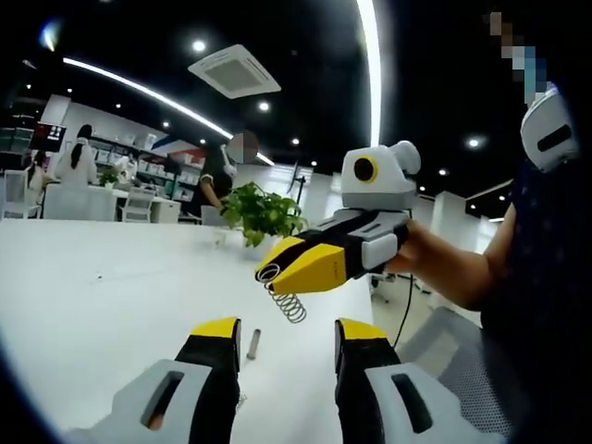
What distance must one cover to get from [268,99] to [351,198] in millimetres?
3442

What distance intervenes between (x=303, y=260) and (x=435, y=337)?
0.961 feet

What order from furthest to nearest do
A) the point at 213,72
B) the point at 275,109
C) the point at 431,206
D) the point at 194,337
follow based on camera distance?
the point at 431,206 → the point at 275,109 → the point at 213,72 → the point at 194,337

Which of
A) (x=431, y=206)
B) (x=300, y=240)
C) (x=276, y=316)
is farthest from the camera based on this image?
(x=431, y=206)

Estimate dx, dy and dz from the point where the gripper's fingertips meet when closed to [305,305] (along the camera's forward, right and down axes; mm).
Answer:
(402, 34, 155)

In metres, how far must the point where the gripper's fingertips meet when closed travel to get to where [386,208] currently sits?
0.13

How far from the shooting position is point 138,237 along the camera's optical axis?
64.1 cm

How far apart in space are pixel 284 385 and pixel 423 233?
27.4cm

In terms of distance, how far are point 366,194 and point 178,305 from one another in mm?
394

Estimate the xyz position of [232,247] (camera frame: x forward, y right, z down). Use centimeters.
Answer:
(97.7, -30.7, 9.4)

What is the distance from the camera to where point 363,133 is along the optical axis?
10.763 feet

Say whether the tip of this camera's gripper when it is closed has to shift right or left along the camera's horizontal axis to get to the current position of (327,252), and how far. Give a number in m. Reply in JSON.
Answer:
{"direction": "right", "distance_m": 0.019}

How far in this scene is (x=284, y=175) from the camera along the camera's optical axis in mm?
5498

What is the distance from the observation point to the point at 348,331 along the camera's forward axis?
0.09m

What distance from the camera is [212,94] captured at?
2774mm

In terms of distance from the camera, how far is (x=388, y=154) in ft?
0.53

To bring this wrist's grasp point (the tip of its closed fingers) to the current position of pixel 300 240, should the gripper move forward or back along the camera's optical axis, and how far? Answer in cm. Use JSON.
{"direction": "forward", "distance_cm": 4.0}

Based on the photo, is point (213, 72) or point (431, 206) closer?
point (213, 72)

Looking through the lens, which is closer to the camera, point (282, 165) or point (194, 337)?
point (194, 337)

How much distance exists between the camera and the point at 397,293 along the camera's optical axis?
138.61 inches

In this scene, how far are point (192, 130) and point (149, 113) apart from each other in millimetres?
1365

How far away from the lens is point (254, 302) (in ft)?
1.53

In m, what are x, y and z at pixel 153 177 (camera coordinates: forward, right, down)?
(3.585, -3.214, -1.206)

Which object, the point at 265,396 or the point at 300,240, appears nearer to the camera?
the point at 300,240

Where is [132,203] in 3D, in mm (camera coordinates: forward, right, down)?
(2075, -2250, -358)

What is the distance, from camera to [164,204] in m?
2.53

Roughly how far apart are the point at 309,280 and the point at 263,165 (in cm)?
594.9
